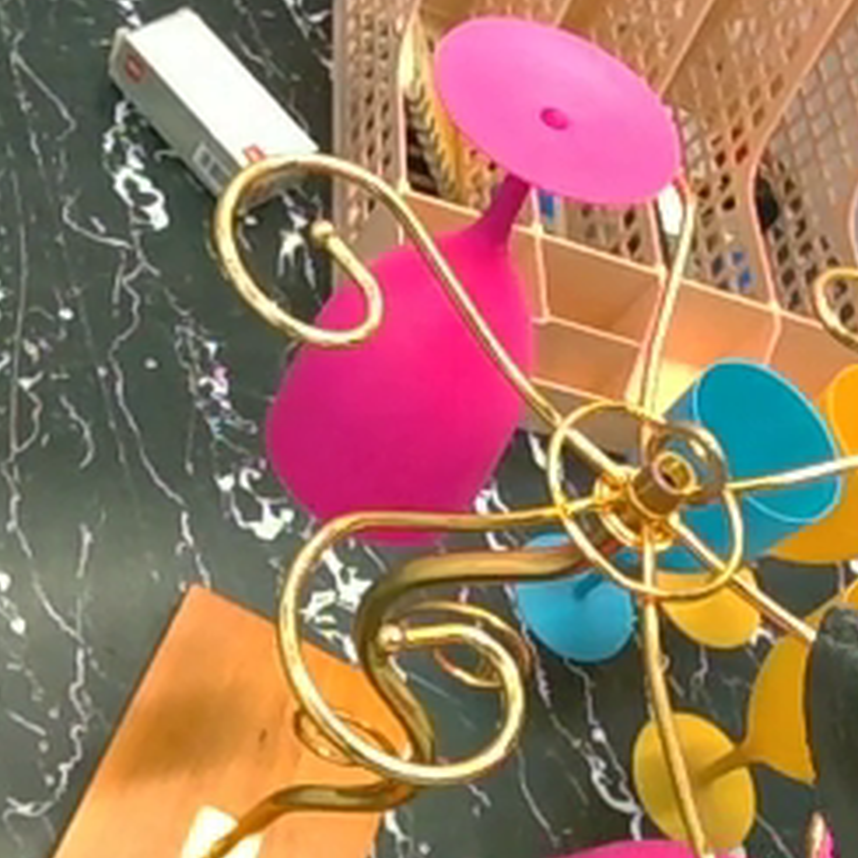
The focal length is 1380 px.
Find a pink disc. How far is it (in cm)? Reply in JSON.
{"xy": [541, 99], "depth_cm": 38.6}
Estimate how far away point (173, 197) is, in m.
0.757
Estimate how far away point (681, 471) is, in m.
0.326
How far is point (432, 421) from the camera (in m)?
0.446
